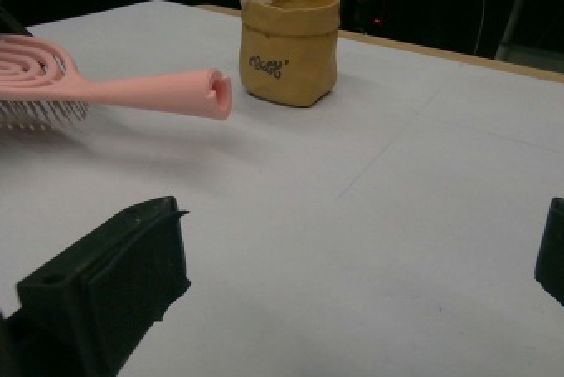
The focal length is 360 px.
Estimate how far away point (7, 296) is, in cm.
15.3
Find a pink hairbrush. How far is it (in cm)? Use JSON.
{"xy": [35, 93], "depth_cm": 21.4}
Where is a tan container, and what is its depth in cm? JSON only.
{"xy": [289, 27], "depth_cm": 26.3}
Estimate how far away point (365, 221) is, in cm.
19.9
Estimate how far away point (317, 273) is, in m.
0.170
